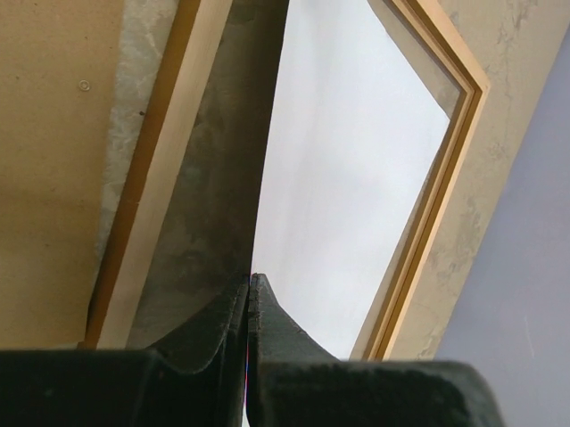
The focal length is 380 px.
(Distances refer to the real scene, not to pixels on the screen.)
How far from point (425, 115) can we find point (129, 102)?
276 millimetres

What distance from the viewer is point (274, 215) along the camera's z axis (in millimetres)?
244

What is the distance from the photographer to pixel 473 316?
653 millimetres

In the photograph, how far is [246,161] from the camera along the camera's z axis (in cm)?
23.2

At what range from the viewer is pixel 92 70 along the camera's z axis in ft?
0.518

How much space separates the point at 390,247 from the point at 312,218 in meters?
0.141

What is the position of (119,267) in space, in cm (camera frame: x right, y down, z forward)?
(-8.0, 2.6, 18.0)

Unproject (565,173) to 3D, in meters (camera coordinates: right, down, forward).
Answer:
(0.443, -0.063, 0.617)

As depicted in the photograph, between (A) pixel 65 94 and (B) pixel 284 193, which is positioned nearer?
(A) pixel 65 94

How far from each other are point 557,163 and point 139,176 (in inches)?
26.72

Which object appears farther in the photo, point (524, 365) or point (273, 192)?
point (524, 365)

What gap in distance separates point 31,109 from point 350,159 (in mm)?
210

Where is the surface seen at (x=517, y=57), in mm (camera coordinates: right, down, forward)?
(289, -194, 485)

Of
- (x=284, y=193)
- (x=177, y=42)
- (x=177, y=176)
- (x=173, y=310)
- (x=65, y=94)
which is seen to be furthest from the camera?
(x=284, y=193)

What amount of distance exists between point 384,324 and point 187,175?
1.001 feet

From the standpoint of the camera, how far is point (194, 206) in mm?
215

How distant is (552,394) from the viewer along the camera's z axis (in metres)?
0.566

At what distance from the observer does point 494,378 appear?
61.4 centimetres

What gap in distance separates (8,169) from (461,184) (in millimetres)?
465

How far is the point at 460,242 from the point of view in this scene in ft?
1.748

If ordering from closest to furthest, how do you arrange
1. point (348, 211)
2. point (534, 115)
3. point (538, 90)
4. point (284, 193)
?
point (284, 193) < point (348, 211) < point (538, 90) < point (534, 115)

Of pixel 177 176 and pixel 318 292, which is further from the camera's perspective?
pixel 318 292

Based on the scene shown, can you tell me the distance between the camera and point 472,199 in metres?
0.518
